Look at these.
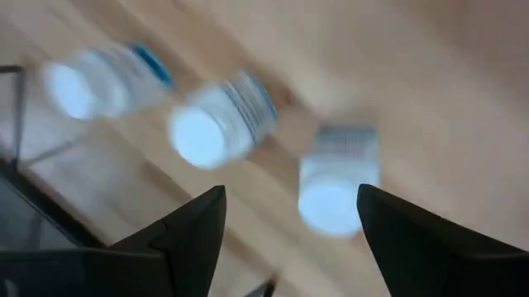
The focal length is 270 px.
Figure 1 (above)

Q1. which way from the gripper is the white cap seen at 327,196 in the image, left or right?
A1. right

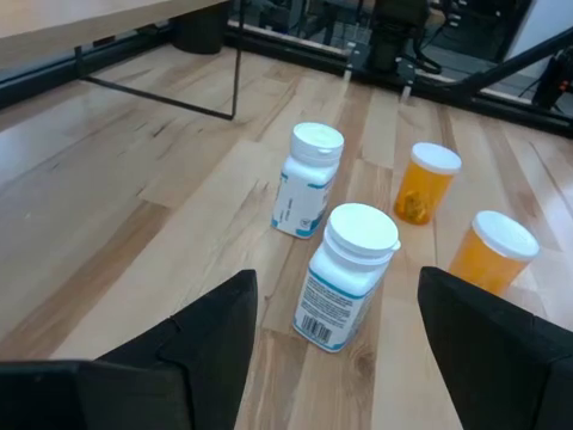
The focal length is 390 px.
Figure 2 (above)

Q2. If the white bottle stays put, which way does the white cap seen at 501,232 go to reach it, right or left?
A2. left

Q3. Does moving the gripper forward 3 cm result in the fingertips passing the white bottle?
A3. No

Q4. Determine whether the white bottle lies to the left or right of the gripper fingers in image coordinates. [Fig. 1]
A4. right

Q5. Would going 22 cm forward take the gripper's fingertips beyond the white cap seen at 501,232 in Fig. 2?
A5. Yes

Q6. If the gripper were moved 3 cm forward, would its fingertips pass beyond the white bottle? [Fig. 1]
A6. No

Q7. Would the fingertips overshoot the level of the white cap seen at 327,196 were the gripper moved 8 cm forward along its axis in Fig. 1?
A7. Yes

